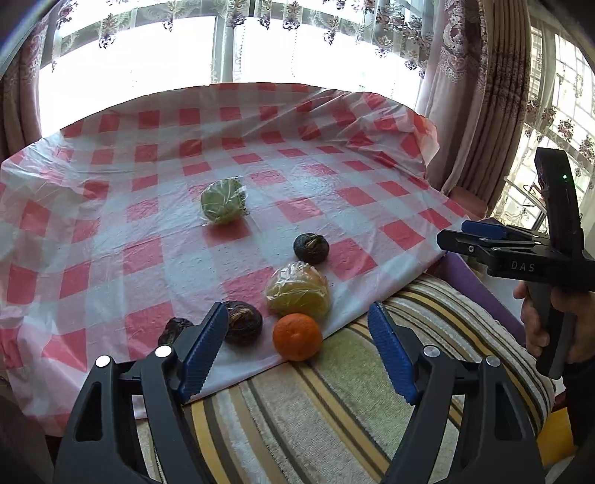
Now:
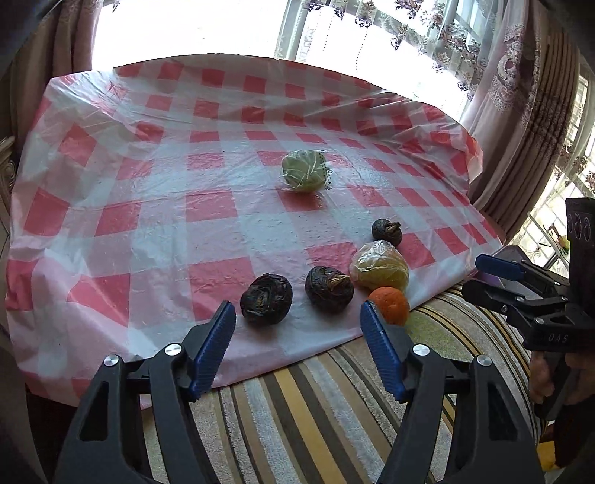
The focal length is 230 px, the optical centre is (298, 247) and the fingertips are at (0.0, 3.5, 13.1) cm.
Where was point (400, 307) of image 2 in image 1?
[305, 335]
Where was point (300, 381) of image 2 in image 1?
[209, 414]
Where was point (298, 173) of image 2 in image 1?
[214, 206]
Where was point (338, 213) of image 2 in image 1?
[261, 237]
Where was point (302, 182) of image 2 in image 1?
[219, 215]
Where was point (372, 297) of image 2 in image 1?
[276, 327]
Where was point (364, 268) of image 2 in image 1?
[272, 296]
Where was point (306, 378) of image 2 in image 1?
[214, 411]
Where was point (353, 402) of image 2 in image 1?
[250, 434]
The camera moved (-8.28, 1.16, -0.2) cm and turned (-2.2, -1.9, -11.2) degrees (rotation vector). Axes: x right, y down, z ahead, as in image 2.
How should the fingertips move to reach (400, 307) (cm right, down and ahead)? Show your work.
Same point in image 1: (305, 335)
Lens distortion: too large to triangulate
Depth: about 16.5 cm
Right of the camera: about 8.1 cm
Down from the camera: about 4.8 cm
From the fingertips = (right, down, depth) - fingertips = (8.1, 4.8, 16.5) - (0.0, 3.5, 13.1) = (8.1, 1.3, 3.4) cm
Between the fingers? no
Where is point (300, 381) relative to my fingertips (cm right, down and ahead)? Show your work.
Same point in image 1: (209, 414)
Lens distortion: too large to triangulate
Depth: about 13.3 cm
Right of the camera: about 0.1 cm
Down from the camera: about 8.8 cm
From the fingertips = (right, down, depth) - fingertips = (0.1, 8.8, 13.3) - (0.0, 3.5, 13.1) = (0.1, 5.3, 0.2) cm
Between the fingers? no
